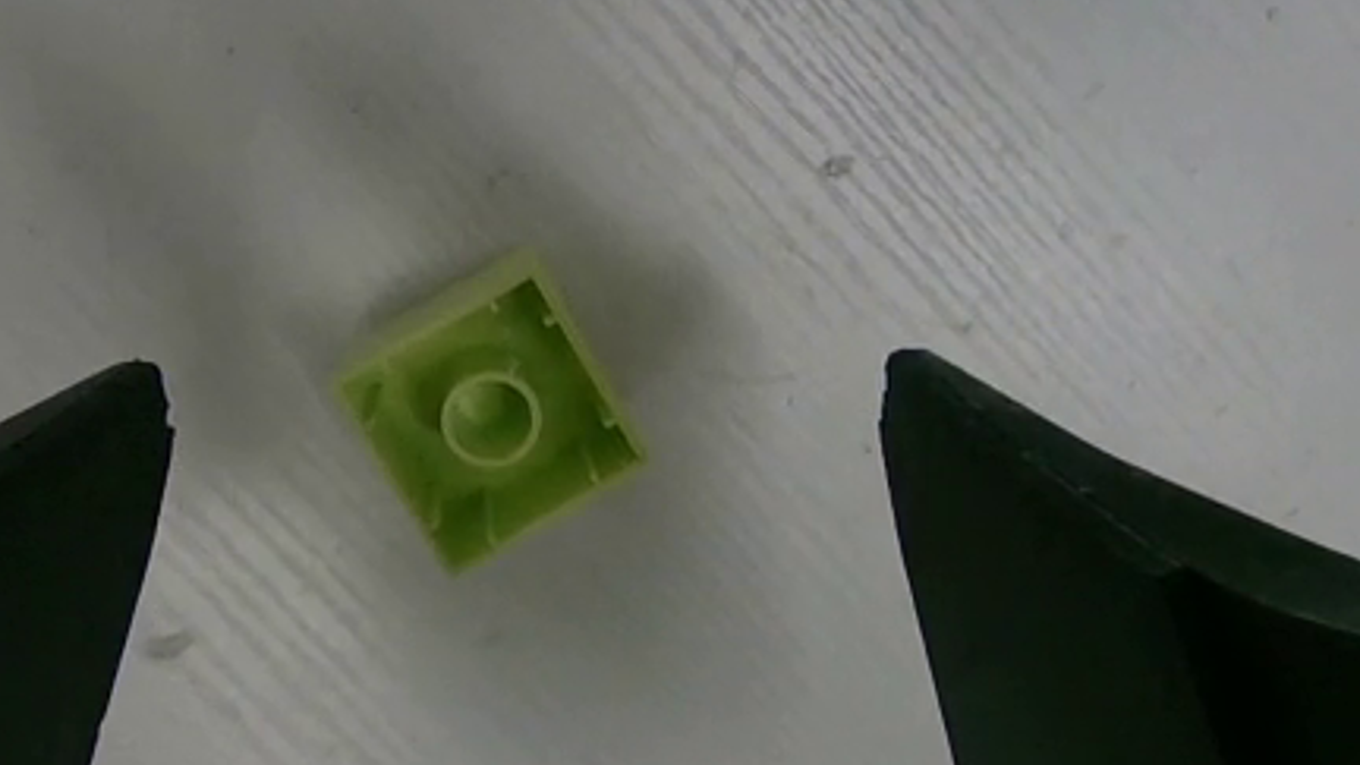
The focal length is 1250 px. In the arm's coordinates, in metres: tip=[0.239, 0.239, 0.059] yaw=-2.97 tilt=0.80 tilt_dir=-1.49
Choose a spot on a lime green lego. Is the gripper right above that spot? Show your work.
Lime green lego: at (486, 410)
Going straight down, the gripper lands at: (515, 355)
Offset right in the image ≈ -0.003 m
Offset up in the image ≈ -0.008 m
Image right, in the arm's axes = (cos(yaw), sin(yaw)) = (cos(-2.97), sin(-2.97)) = (-0.985, -0.171)
Image up, in the arm's axes = (-sin(yaw), cos(yaw)) = (0.171, -0.985)
Move = offset right × image right + offset up × image up = -0.003 × (-0.985, -0.171) + (-0.008) × (0.171, -0.985) = (0.002, 0.008) m
Goal = tip + move = (0.239, 0.239) + (0.002, 0.008) = (0.241, 0.247) m
Distance to move = √(0.002² + 0.008²) = 0.008 m
Lined up (within 0.02 m)? 0.008 < 0.02, so yes
